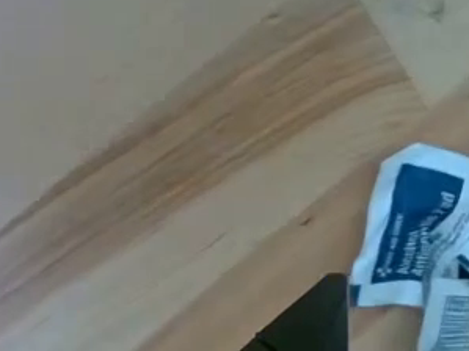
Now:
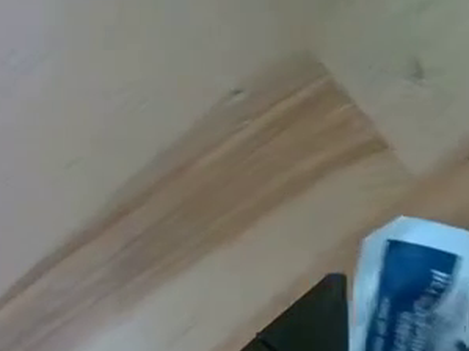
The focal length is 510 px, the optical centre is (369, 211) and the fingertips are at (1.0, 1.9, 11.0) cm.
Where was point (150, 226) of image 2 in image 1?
[187, 138]
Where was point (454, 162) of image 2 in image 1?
[462, 95]
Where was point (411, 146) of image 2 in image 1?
[427, 78]
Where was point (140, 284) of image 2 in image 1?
[173, 195]
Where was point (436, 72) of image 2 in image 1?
[453, 11]
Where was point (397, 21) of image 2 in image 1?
out of view
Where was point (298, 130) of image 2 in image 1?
[330, 56]
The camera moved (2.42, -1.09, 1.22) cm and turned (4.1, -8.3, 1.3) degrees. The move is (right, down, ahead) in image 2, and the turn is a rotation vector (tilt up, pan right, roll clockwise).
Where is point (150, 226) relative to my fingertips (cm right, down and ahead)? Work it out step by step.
In image 1: (187, 138)
Lens distortion: small
With the camera's turn undone = (187, 138) rotated by (-4.1, 8.3, -1.3) degrees = (267, 180)
Disparity in x = 267 − 150 = 117 px
Pixels from centre = 267 − 369 = -102 px
Depth = (focal length × move right − pixels from centre × move ahead) / disparity = (510 × 2.42 − (-102) × 1.22) / 117 = (1234.2 − (-124.44)) / 117 = 1358.64 / 117 = 11.6 cm
Right of the camera = (x − centre x) × depth / focal length = (150 − 369) × 11.6 / 510 = -5.0 cm
Down from the camera = (y − centre y) × depth / focal length = (226 − 211) × 11.6 / 510 = 0.3 cm
From the fingertips = (right, down, depth) − fingertips = (-5.0, 0.3, 11.6) − (1.0, 1.9, 11.0) = (-6.0, -1.6, 0.6) cm
If I closed now, would that point be between the fingertips? no
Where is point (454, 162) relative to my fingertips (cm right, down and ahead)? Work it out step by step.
In image 1: (462, 95)
Lens distortion: small
With the camera's turn undone = (462, 95) rotated by (-4.1, 8.3, -1.3) degrees = (537, 126)
Disparity in x = 537 − 454 = 83 px
Pixels from centre = 537 − 369 = 168 px
Depth = (focal length × move right − pixels from centre × move ahead) / disparity = (510 × 2.42 − 168 × 1.22) / 83 = (1234.2 − 204.96) / 83 = 1029.24 / 83 = 12.4 cm
Right of the camera = (x − centre x) × depth / focal length = (454 − 369) × 12.4 / 510 = 2.1 cm
Down from the camera = (y − centre y) × depth / focal length = (162 − 211) × 12.4 / 510 = -1.2 cm
From the fingertips = (right, down, depth) − fingertips = (2.1, -1.2, 12.4) − (1.0, 1.9, 11.0) = (1.1, -3.1, 1.4) cm
If I closed now, would that point be between the fingertips? no
